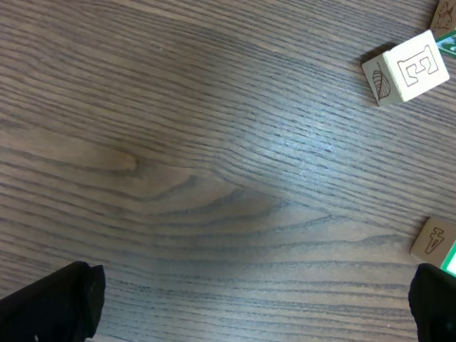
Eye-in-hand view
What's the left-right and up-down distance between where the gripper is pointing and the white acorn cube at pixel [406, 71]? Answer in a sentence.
That's 91 millimetres to the right and 47 millimetres up.

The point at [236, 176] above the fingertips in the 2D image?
Yes.

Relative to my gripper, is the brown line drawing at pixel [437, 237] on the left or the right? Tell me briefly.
Should be right.

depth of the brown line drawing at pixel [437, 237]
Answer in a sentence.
The depth is 197 millimetres.

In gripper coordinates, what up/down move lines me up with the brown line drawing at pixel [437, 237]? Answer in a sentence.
In gripper coordinates, the vertical correction needed to align with the brown line drawing at pixel [437, 237] is 52 millimetres down.

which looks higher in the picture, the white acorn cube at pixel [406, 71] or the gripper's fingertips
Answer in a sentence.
In the picture, the white acorn cube at pixel [406, 71] appears higher than the gripper's fingertips.

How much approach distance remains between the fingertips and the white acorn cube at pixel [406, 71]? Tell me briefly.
Roughly 109 millimetres.

